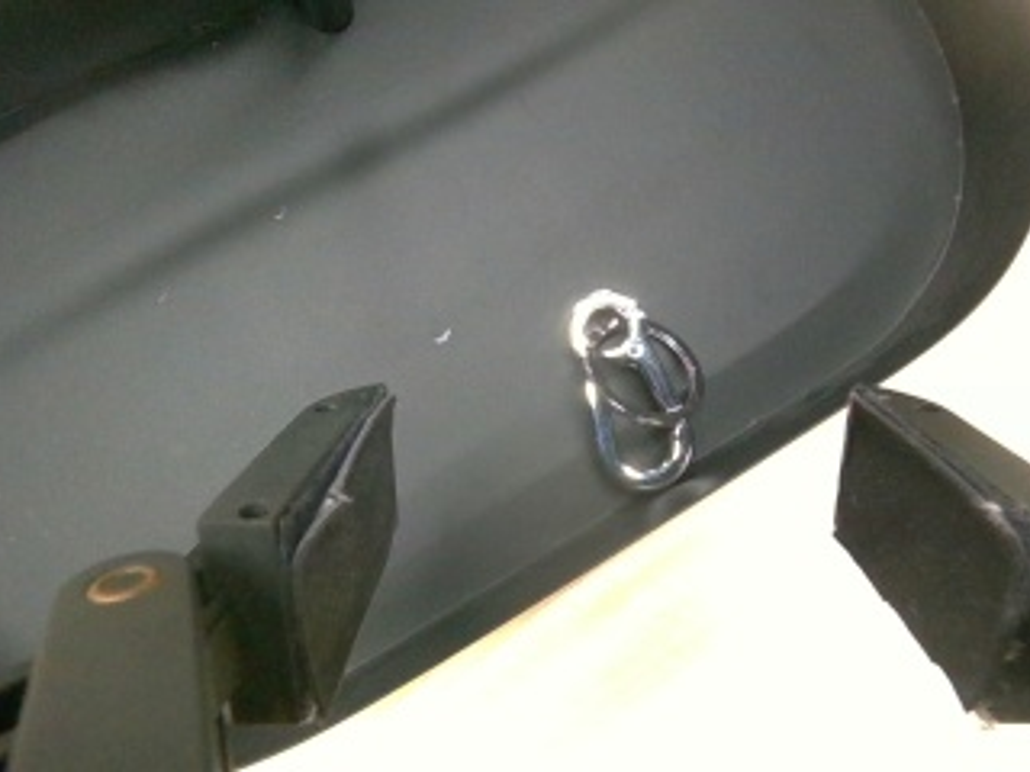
Operator: width check, the silver metal carabiner clip at <613, 336> vs 5.1 cm: is it wider
(yes/no)
Robot: no
Operator: Need the silver metal carabiner clip at <613, 336>'s length. Reply in plain English.
Robot: It's about 4.8 cm long.
Operator: What depth does the camera see the silver metal carabiner clip at <613, 336> at? Reply in plain English.
Robot: I'd say 17.2 cm.
